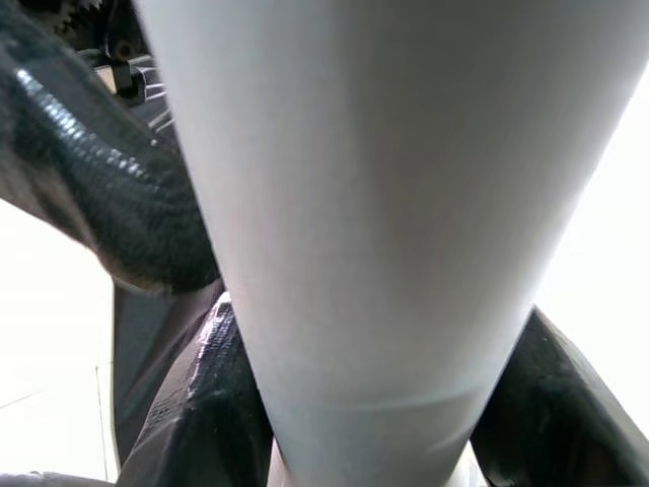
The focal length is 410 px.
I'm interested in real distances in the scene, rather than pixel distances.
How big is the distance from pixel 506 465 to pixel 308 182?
5.1 cm

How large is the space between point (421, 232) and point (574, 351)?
34 mm

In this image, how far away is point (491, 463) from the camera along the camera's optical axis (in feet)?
0.20

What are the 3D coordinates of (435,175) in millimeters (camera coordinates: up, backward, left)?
(7, -44, -12)

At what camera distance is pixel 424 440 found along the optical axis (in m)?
0.06

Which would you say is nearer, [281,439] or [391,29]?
[391,29]

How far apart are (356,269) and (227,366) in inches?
0.98

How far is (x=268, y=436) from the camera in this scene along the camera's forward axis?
0.209 feet

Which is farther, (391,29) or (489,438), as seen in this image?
(489,438)

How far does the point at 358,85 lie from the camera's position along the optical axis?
0.131 feet

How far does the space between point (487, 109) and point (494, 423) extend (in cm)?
4.6

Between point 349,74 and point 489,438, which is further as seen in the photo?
point 489,438

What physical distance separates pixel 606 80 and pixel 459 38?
1.7 cm

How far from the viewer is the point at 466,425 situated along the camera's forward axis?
6.1cm

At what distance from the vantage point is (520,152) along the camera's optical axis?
43mm

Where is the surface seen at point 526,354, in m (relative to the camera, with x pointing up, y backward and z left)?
(-0.017, -0.060, -0.030)

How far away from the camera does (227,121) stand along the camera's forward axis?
0.04 meters

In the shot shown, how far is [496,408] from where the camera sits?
0.06 m

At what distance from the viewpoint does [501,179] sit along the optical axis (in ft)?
0.15

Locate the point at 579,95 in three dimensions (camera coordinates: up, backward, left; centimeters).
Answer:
(1.4, -4.1, -2.5)
